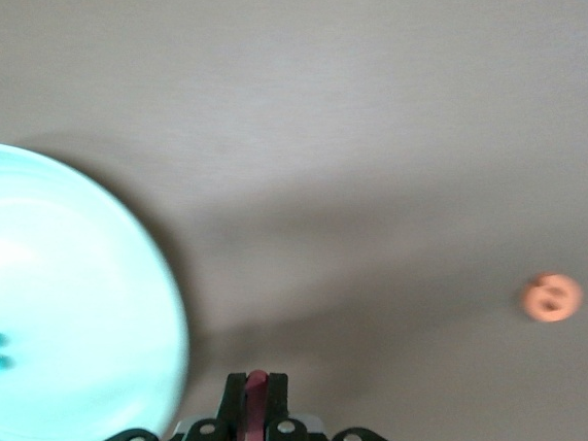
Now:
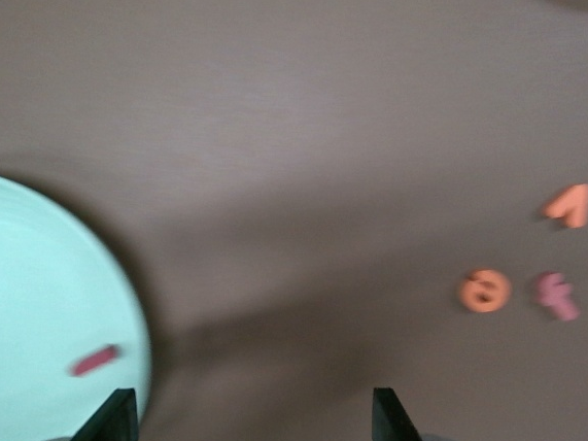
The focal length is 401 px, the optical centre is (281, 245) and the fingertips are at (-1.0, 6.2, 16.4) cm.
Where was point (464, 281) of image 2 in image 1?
[529, 286]
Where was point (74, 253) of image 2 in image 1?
[115, 238]
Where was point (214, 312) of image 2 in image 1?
[255, 308]
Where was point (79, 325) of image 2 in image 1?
[118, 314]
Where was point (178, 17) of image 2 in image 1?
out of view
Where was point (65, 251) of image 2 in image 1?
[106, 236]
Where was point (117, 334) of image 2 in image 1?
[156, 326]
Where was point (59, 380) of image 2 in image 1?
[96, 370]
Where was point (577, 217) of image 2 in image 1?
out of view
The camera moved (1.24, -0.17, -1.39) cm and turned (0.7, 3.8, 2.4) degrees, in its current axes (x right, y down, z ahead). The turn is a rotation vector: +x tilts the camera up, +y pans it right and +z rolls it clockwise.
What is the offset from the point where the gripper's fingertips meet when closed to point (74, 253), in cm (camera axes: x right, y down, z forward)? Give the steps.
Same point in image 1: (115, 238)
Lens distortion: small
Without the rotation = (115, 238) rotated by (-0.7, -3.8, -2.4) degrees = (83, 250)
Parallax in x = 83 - 74 = 9 px, too small to triangulate
Depth by eye: about 22.2 cm
Right of the camera: about -11.6 cm
Down from the camera: about 0.5 cm
From the fingertips = (right, down, depth) - fingertips = (-11.6, 0.5, 22.2) - (-1.0, 6.2, 16.4) = (-10.6, -5.7, 5.8) cm
Would closing now pinch that exact spot? no
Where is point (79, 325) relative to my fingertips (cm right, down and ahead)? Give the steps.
Same point in image 1: (118, 314)
Lens distortion: small
Without the rotation = (118, 314) rotated by (-0.7, -3.8, -2.4) degrees = (89, 329)
Parallax in x = 89 - 79 = 10 px
Pixels from centre = 89 - 281 = -192 px
Depth = (focal length * move right - pixels from centre * move ahead) / parallax = (401 * 1.24 - (-192) * (-1.39)) / 10 = (497.24 - 266.88) / 10 = 230.36 / 10 = 23.0 cm
Right of the camera = (x - centre x) * depth / focal length = (79 - 281) * 23.0 / 401 = -11.6 cm
Down from the camera = (y - centre y) * depth / focal length = (325 - 245) * 23.0 / 401 = 4.6 cm
From the fingertips = (right, down, depth) - fingertips = (-11.6, 4.6, 23.0) - (-1.0, 6.2, 16.4) = (-10.6, -1.6, 6.6) cm
Would closing now pinch that exact spot? no
